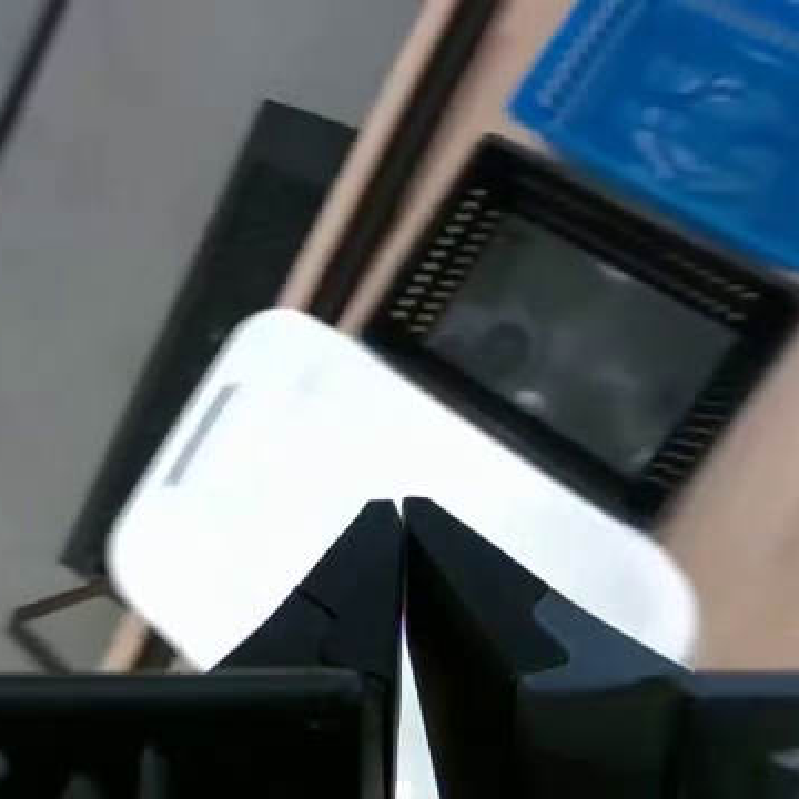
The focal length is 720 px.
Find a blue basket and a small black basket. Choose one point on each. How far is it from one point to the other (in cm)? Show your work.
Blue basket: pixel (749, 109), depth ≈ 35.1 cm
Small black basket: pixel (555, 296), depth ≈ 36.6 cm
Gap across the image ≈ 12.9 cm
Depth gap = 36.6 − 35.1 = 1.5 cm
Total distance = √(gap across the image² + depth gap²) = √(12.9² + 1.5²) = 13.0 cm
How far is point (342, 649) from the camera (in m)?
0.062
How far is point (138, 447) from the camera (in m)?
0.837
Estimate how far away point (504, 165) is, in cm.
33.6
